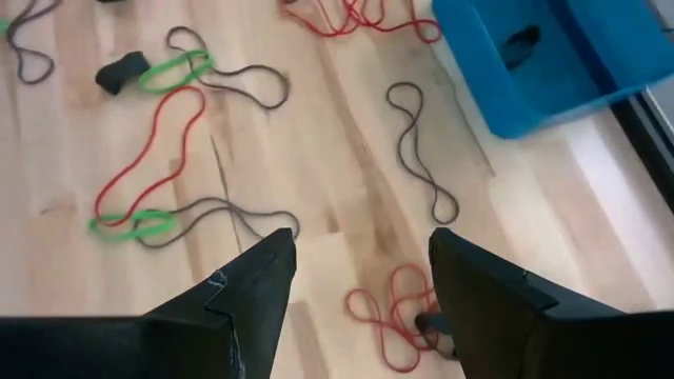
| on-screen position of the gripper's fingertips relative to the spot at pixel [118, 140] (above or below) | Below |
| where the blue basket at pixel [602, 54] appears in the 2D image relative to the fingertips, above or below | Above |
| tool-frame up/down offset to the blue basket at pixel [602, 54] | Up: 60 mm |
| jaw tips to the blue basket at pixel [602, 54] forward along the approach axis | 230 mm |
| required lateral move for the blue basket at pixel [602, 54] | Right |
